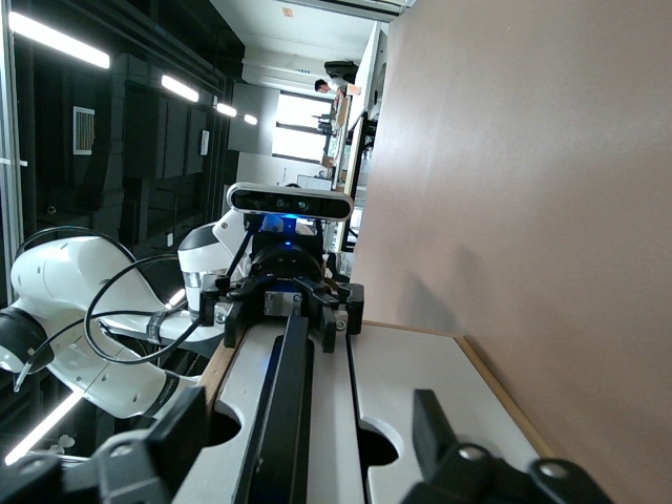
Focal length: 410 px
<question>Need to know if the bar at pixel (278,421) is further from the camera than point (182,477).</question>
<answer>yes</answer>
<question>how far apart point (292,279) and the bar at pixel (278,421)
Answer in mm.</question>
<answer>roughly 176 mm</answer>
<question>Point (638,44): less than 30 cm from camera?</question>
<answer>yes</answer>
